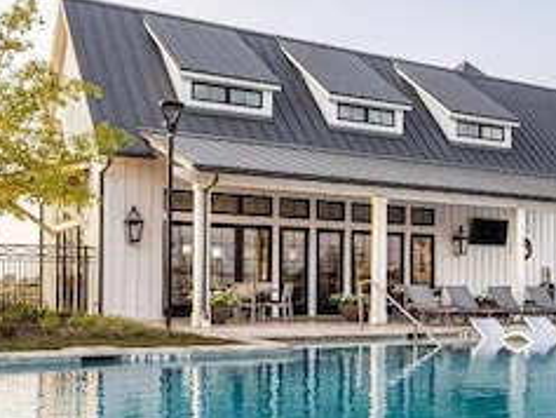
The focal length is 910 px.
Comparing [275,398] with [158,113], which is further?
[158,113]

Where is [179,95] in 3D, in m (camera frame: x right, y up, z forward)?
(-2.22, 2.63, 21.54)

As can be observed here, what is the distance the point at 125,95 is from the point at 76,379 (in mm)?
9253

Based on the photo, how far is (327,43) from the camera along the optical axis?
26995mm

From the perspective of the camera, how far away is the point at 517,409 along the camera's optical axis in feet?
34.2

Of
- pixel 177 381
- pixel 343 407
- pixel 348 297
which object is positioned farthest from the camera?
pixel 348 297

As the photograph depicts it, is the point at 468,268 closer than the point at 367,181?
No

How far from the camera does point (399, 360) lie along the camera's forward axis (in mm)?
15335

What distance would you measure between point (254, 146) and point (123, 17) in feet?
17.3

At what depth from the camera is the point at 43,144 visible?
681 inches

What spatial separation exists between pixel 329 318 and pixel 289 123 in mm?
4866

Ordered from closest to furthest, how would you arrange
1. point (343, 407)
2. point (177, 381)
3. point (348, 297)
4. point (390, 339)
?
point (343, 407) < point (177, 381) < point (390, 339) < point (348, 297)

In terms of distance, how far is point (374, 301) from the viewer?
66.8 ft

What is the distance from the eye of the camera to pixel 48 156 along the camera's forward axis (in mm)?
17300

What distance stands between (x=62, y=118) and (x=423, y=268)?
9629mm

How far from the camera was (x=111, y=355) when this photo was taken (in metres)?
14.6

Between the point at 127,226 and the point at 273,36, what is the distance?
8186mm

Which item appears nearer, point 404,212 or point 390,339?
point 390,339

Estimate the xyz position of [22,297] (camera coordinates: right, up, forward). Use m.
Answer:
(-6.17, -2.14, 23.60)

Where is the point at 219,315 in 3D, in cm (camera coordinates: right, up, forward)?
(-118, -222, 1950)

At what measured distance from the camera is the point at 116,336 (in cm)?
1651

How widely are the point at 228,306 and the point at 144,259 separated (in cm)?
206

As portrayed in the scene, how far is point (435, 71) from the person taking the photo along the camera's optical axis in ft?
90.4
